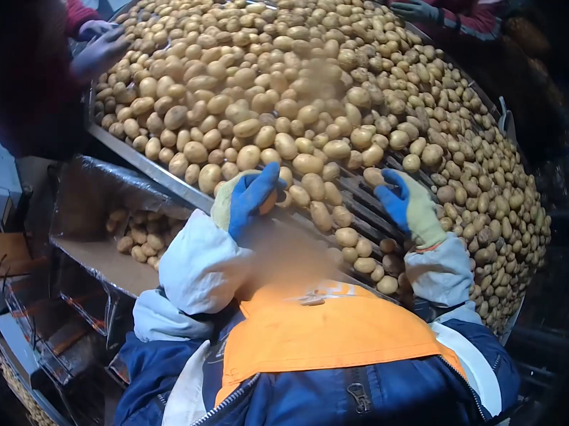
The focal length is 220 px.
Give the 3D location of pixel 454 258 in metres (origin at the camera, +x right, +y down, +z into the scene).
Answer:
(0.263, 0.071, 0.256)

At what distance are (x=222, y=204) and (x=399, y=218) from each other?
27.8 centimetres

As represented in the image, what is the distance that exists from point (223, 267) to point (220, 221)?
0.061 meters

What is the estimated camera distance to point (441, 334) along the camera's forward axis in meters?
0.191

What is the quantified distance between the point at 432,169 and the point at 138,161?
0.718 m

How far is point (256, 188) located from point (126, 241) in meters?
0.562

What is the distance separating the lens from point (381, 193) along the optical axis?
0.361 m

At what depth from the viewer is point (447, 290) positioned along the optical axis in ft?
0.852

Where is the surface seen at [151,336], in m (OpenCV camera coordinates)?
(-0.177, 0.169, 0.220)

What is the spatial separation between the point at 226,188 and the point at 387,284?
1.296 feet

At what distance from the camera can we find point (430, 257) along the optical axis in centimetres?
27.3

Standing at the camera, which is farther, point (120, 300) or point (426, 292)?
point (120, 300)

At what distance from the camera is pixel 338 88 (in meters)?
0.436

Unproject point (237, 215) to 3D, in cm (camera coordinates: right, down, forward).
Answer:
(-5.9, 0.3, 26.8)

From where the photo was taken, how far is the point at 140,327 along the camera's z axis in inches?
9.07

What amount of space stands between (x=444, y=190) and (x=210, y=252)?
0.589 m

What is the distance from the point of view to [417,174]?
526 mm

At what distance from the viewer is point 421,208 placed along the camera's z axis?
1.003ft

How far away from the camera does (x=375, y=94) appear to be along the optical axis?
435 mm

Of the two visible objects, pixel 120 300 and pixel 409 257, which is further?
pixel 120 300
